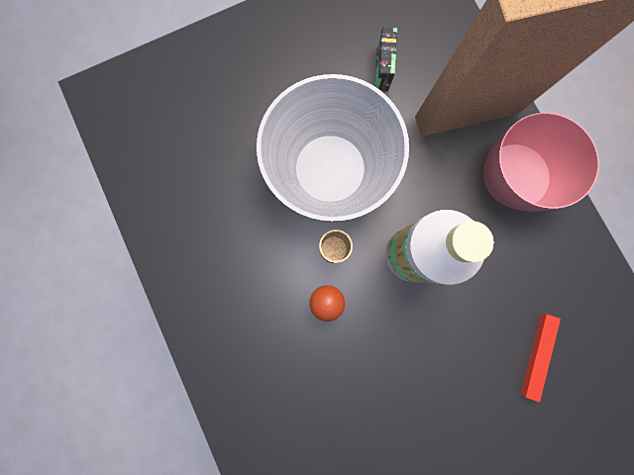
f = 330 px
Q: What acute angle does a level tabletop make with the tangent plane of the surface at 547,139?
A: 75°
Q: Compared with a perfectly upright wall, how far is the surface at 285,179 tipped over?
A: 24°
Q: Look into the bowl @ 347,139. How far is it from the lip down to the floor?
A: 71 mm
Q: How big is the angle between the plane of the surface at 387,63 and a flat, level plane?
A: 0°
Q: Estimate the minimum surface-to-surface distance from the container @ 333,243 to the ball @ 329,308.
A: 25 mm
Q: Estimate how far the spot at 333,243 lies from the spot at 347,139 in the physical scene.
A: 130 mm
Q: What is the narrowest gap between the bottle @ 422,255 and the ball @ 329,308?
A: 65 mm
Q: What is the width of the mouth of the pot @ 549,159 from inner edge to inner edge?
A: 102 mm
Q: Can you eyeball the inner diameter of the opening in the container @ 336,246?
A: 31 mm
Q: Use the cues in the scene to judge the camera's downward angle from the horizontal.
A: 84°
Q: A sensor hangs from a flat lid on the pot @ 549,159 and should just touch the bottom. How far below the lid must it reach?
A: 56 mm
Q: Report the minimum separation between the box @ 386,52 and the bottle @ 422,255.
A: 174 mm
